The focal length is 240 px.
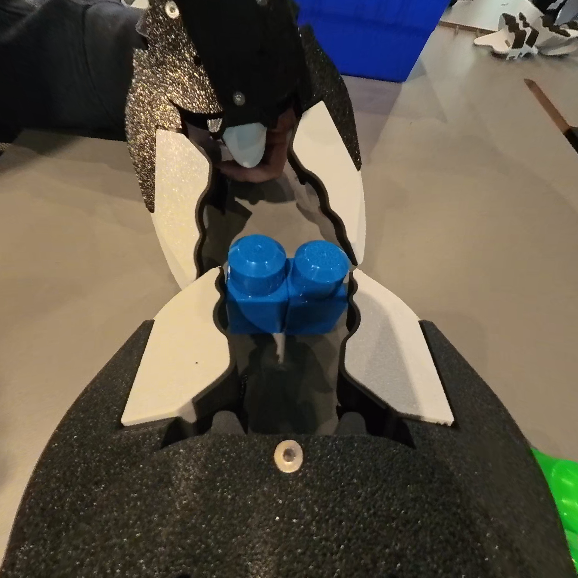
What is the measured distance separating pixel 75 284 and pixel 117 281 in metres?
0.024

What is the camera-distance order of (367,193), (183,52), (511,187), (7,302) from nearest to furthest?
(183,52) → (7,302) → (367,193) → (511,187)

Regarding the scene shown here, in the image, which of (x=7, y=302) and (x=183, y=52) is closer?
(x=183, y=52)

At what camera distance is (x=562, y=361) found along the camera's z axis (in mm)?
170

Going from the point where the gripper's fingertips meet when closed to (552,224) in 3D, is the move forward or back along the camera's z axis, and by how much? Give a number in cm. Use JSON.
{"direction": "forward", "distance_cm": 9.0}

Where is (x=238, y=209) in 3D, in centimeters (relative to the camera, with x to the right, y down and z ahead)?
(-4.1, -6.5, 19.8)

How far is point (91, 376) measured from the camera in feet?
0.441

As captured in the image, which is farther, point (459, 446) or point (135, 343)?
point (135, 343)

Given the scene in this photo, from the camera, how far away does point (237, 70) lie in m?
0.116

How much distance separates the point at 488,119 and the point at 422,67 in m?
0.128

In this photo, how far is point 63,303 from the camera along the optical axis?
150 mm

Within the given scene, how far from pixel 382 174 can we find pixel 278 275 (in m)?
0.189

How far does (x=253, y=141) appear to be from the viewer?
147mm

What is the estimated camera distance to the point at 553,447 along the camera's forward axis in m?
0.144

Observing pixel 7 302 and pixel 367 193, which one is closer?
pixel 7 302

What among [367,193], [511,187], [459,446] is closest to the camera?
[459,446]

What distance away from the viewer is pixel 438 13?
0.257 metres

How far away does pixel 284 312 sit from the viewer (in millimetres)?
131

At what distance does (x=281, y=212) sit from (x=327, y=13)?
243 mm

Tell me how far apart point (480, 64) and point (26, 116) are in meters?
0.582

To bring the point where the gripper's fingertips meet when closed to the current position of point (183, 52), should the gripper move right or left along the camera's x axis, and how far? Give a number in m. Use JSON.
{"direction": "left", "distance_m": 0.048}

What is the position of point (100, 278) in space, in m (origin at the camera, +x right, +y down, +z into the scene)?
(-0.124, -0.007, 0.159)

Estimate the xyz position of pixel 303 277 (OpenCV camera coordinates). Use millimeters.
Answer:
(7, -6, 112)

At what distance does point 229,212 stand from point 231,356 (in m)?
0.150

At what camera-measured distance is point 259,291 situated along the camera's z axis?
0.376ft

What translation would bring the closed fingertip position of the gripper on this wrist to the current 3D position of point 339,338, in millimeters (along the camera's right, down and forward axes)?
(33, 43, 17)

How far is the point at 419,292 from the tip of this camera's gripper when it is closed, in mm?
107
